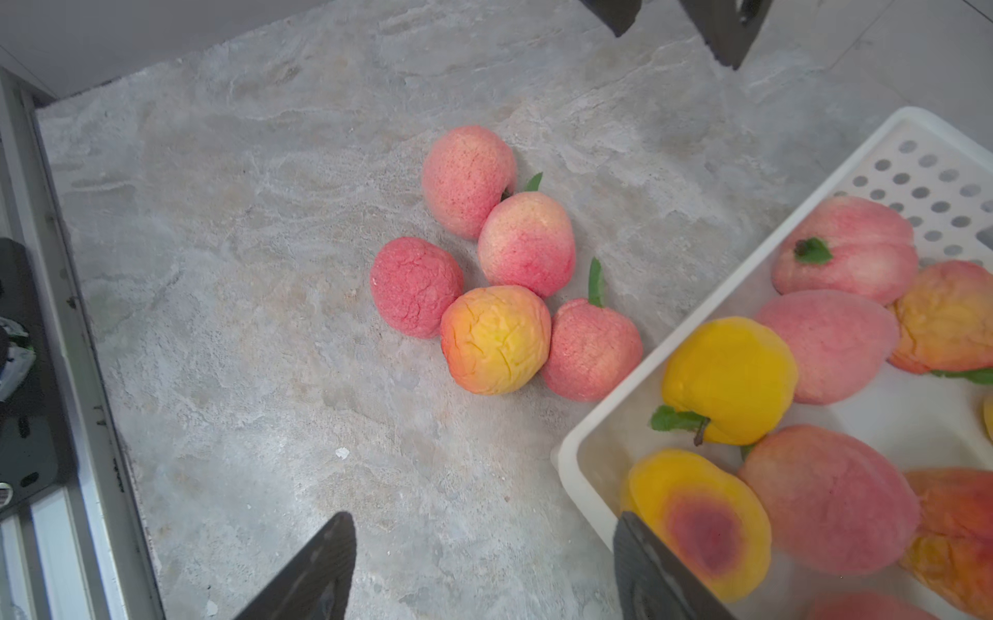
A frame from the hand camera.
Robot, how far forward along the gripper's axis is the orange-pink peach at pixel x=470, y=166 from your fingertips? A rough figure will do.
20 centimeters.
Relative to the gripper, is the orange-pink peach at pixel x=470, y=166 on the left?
Yes.
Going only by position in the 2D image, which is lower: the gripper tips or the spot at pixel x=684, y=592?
The spot at pixel x=684, y=592 is lower in the 2D image.
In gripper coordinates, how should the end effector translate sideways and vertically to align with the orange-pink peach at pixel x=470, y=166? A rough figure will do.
1 centimeter to the left; 7 centimeters up.
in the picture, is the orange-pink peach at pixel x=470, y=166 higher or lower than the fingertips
In the picture, the orange-pink peach at pixel x=470, y=166 appears higher than the fingertips.
